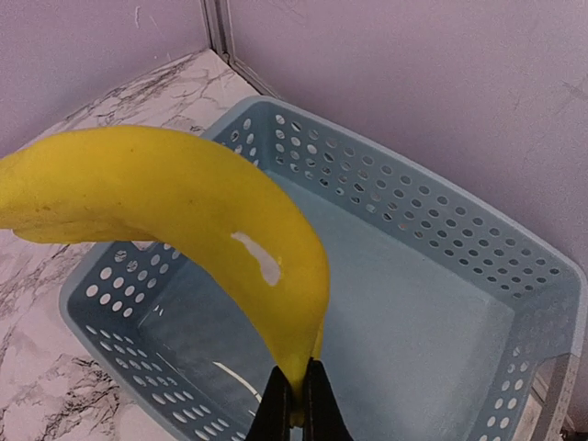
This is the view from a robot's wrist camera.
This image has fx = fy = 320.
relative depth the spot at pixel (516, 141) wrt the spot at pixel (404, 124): -82 mm
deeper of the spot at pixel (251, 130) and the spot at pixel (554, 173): the spot at pixel (251, 130)
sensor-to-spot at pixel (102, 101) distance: 375 mm
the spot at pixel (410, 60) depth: 208 mm
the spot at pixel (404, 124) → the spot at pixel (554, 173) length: 131 mm
